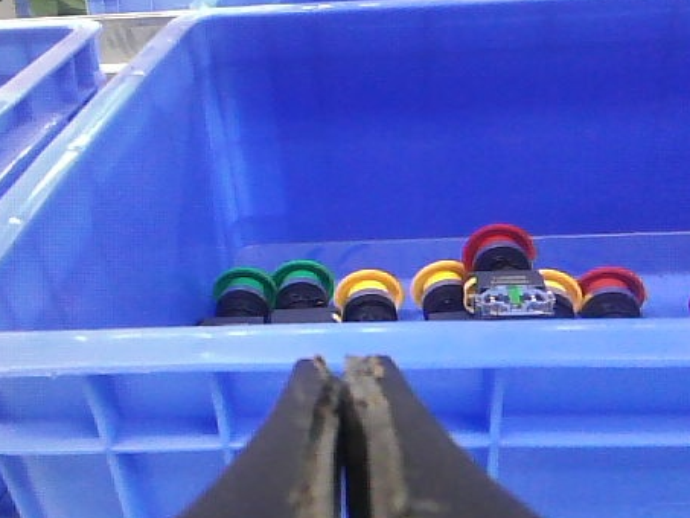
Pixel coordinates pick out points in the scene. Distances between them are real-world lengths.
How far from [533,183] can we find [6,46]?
1.090 feet

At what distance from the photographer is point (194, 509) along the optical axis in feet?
0.243

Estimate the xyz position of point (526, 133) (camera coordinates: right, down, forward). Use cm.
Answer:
(11.2, -7.8, 46.4)

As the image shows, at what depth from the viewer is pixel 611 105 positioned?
455mm

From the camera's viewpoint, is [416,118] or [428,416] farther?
[416,118]

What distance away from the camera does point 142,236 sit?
329 mm

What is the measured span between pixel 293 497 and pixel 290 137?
40.6 centimetres

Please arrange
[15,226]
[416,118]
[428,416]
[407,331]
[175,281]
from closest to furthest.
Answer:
[428,416]
[407,331]
[15,226]
[175,281]
[416,118]

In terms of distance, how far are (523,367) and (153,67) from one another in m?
0.253

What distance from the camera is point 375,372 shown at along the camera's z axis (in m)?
0.110

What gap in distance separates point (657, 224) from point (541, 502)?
0.344m

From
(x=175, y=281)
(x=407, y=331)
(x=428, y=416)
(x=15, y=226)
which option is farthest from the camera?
(x=175, y=281)

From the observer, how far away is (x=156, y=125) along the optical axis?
35.4cm

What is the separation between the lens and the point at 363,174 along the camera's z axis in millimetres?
481

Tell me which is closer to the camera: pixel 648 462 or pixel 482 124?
pixel 648 462

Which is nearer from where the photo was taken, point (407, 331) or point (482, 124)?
point (407, 331)

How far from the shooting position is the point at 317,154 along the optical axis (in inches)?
18.69

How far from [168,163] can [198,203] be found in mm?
55

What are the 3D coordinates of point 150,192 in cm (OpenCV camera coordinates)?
(-8.9, -3.0, 34.3)

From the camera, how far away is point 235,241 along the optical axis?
49.7 cm

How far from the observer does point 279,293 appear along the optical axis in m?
0.416

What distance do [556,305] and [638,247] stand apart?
0.118 m

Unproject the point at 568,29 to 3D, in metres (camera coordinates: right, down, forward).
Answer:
(0.129, -0.132, 0.432)
